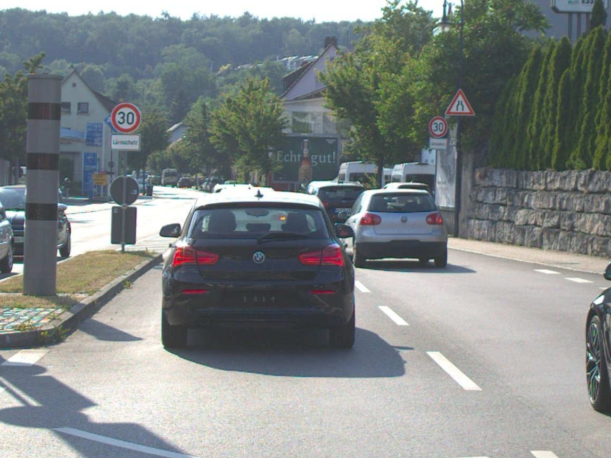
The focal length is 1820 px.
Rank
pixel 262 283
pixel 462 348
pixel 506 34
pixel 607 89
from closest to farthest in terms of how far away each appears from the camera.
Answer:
pixel 262 283 < pixel 462 348 < pixel 607 89 < pixel 506 34

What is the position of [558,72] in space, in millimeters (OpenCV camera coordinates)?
(6436, -3945, 46391)

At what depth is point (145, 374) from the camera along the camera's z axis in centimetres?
1442

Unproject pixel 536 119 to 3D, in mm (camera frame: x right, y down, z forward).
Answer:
(6083, -2867, 48178)

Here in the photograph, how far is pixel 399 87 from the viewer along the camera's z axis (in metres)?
58.4

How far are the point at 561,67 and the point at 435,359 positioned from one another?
3129cm

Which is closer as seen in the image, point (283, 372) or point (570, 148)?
point (283, 372)

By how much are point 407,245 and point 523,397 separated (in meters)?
20.0

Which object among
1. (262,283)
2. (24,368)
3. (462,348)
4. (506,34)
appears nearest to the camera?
(24,368)

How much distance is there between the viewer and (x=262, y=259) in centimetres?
1560

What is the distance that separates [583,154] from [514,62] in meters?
9.16

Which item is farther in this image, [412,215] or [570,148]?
[570,148]

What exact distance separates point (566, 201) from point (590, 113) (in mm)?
2166

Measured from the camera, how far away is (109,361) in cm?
1536

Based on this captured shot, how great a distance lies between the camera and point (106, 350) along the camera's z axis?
647 inches

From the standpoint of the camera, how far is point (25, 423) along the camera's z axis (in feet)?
37.6

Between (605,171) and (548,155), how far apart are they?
5.64m

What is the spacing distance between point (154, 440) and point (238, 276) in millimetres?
5000

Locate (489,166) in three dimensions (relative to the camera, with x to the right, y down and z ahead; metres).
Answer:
(5.28, -1.77, 52.25)

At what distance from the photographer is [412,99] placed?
56.9 metres

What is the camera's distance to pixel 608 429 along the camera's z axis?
11423mm

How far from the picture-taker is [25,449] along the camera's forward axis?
34.1 feet

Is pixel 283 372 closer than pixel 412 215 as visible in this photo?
Yes
